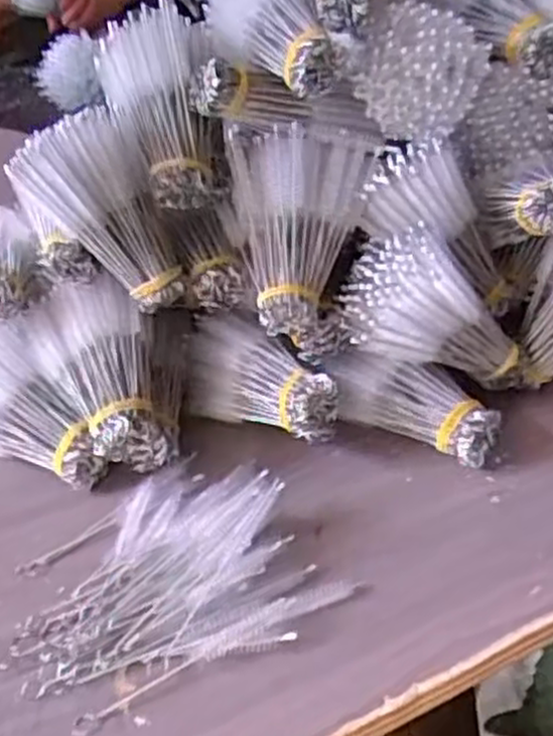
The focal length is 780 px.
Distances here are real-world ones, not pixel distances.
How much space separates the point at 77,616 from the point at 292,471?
150mm

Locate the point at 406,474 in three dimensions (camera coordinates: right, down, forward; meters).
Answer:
(0.078, 0.064, 0.472)

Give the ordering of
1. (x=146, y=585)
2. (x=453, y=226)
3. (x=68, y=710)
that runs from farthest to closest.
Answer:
(x=453, y=226) → (x=146, y=585) → (x=68, y=710)

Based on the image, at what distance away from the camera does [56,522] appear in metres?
0.468

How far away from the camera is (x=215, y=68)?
1.446 feet

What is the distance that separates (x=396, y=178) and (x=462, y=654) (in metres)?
0.257

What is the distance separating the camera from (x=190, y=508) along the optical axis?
1.451 ft

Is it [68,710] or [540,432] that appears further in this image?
[540,432]

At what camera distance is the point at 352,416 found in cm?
49.0

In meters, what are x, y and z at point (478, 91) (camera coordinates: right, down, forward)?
(0.122, -0.167, 0.463)

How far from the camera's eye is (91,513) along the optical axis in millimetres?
469

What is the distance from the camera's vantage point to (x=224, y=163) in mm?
487

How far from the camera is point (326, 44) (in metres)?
0.416

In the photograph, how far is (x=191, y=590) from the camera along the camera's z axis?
409 millimetres

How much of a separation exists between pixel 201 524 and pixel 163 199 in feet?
0.608

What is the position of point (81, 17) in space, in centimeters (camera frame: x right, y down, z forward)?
(-31.1, -55.8, 121.3)

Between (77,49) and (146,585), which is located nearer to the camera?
(146,585)

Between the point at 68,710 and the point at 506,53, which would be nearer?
the point at 68,710

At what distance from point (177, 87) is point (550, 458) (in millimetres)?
314

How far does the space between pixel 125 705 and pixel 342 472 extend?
7.07 inches

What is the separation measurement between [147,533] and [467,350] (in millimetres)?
216

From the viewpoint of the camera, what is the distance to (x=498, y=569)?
0.416m

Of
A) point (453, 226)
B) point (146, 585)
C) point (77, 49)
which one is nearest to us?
point (146, 585)
